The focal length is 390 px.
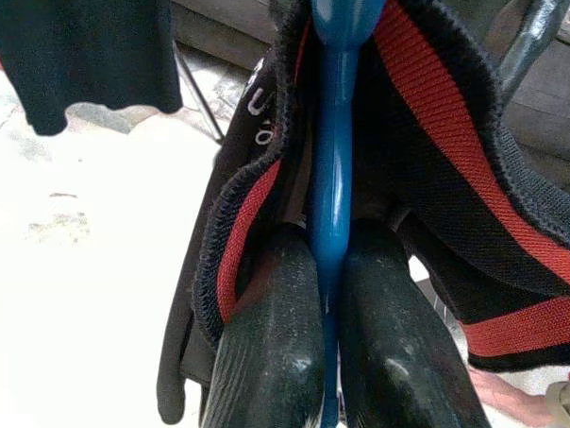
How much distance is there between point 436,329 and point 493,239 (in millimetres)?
28

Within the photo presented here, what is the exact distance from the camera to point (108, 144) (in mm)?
1055

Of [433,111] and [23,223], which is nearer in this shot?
[433,111]

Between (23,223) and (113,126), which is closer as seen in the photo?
(23,223)

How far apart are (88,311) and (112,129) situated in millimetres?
524

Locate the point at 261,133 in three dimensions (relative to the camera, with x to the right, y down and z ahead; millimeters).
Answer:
(-6, -21, 99)

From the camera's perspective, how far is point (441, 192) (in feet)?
0.27

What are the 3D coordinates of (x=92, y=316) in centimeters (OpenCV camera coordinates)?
(-40.4, 21.5, 81.0)

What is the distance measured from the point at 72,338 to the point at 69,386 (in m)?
0.09

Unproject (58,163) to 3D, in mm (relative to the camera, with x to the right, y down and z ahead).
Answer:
(-581, -128, 989)

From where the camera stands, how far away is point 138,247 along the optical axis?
0.91 m

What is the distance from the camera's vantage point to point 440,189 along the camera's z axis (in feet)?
0.27

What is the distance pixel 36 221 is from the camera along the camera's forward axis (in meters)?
0.90

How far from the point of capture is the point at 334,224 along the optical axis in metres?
0.08

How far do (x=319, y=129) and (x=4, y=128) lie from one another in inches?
47.62

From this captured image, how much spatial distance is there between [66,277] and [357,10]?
938 millimetres

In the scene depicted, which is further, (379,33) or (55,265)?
(55,265)

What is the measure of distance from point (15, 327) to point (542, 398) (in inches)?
45.64

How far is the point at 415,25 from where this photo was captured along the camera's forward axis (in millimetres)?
62

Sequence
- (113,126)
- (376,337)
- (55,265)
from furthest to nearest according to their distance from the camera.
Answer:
(113,126)
(55,265)
(376,337)

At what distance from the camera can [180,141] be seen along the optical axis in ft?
3.64

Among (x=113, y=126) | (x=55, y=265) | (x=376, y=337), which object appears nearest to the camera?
(x=376, y=337)

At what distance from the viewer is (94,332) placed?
2.607ft
